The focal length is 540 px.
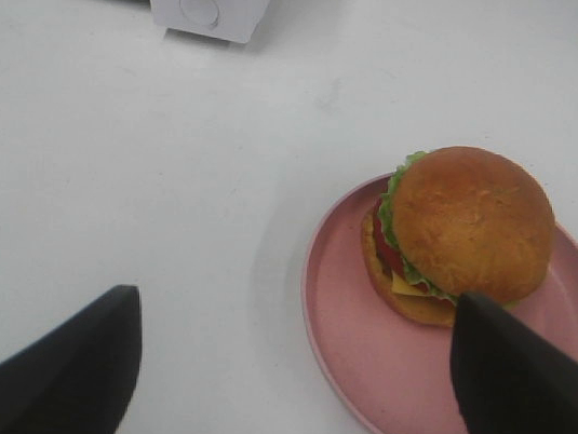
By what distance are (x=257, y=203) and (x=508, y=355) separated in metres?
0.322

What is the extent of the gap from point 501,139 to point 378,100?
0.112 metres

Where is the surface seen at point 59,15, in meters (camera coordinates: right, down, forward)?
(-0.219, -0.193, 0.517)

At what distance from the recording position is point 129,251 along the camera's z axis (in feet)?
1.264

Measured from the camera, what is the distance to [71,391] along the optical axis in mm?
85

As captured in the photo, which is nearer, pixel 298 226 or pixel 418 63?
pixel 298 226

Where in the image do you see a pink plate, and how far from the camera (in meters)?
(351, 341), 0.349 meters

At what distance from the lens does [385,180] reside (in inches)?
15.31

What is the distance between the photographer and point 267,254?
38.8cm

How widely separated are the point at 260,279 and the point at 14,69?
0.297 metres

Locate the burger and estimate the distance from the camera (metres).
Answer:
(466, 229), 0.300 metres

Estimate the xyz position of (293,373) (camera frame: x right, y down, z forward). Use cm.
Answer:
(0.3, 9.7, 34.3)

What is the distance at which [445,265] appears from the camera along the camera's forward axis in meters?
0.307

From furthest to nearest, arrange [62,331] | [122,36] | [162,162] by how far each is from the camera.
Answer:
[122,36] → [162,162] → [62,331]

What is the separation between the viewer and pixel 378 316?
14.18 inches

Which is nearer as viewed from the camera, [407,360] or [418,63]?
[407,360]

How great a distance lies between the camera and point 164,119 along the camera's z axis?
0.455 m

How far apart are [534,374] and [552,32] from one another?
557 millimetres

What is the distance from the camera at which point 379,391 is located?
1.099 feet
